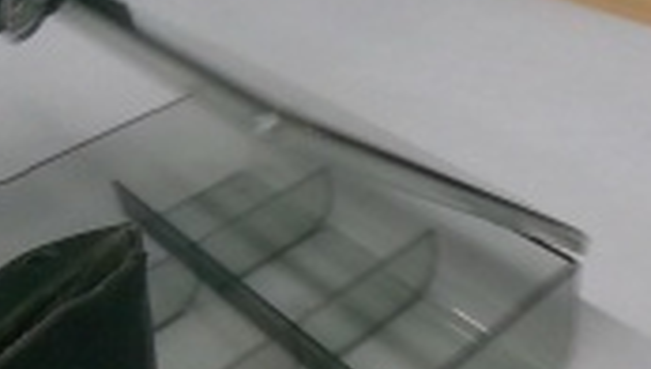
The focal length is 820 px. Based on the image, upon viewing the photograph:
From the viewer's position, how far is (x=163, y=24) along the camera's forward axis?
1.703ft

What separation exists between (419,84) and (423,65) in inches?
0.81

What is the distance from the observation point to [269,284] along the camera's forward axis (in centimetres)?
30.7

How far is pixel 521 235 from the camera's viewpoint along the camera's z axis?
0.784ft

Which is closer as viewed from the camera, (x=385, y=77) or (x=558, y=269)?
(x=558, y=269)

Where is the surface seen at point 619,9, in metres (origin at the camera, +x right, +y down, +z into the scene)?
(0.180, -0.108, 0.482)

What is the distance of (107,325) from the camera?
3.12 inches

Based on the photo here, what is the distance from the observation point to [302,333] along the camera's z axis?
259mm

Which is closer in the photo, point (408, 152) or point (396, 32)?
point (408, 152)

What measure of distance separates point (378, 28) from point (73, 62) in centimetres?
17.2

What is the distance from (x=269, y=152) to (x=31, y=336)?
290 mm

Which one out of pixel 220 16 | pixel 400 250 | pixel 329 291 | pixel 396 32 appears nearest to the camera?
pixel 400 250

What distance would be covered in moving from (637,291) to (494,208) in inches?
2.60

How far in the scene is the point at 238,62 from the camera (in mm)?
460

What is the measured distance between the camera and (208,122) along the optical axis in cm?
34.9

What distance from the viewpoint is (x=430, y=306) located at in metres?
0.28

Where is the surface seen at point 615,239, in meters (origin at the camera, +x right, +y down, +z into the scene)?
(0.108, 0.020, 0.293)

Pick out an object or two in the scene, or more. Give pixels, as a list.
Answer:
- box [291, 306]
